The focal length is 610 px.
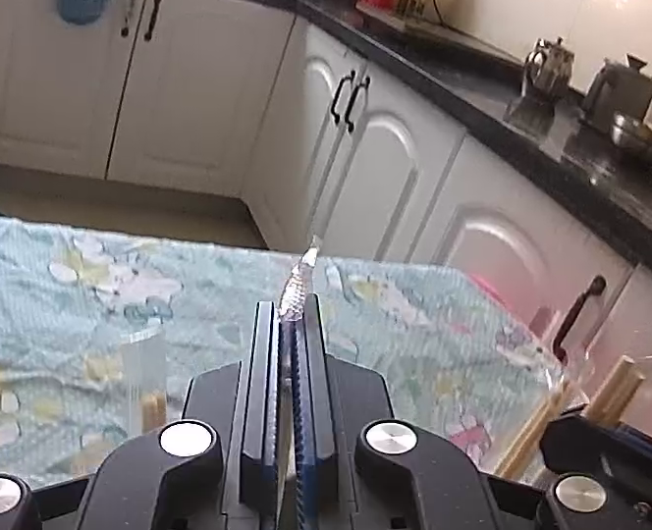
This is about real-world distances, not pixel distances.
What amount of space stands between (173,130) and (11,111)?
0.46m

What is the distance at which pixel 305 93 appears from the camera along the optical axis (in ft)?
4.86

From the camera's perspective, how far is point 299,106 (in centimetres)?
150.3

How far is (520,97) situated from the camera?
1180 millimetres

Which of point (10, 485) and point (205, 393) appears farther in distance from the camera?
point (205, 393)

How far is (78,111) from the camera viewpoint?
1.49 m

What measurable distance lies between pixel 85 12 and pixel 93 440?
4.108 feet

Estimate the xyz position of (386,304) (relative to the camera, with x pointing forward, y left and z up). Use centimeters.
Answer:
(63.2, -6.3, -4.2)

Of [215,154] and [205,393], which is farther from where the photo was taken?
[215,154]

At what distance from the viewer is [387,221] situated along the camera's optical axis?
3.719ft

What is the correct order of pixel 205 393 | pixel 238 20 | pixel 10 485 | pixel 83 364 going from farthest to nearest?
pixel 238 20 > pixel 83 364 > pixel 205 393 > pixel 10 485

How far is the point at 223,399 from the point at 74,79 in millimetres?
1561

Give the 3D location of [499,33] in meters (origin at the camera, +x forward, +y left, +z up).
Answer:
(1.640, -0.522, 0.663)

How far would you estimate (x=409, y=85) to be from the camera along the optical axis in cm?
104.7

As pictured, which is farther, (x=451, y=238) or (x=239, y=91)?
(x=239, y=91)

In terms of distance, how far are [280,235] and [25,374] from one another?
121.0cm

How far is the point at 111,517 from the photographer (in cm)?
6.5

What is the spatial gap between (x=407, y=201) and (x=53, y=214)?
973mm

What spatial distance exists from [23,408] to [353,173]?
97.6cm

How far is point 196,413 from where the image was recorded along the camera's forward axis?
9.2 cm

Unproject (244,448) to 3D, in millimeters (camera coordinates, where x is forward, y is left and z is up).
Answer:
(85, 11, -27)

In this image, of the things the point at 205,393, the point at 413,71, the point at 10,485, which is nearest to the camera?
the point at 10,485

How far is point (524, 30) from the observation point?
1.55 m
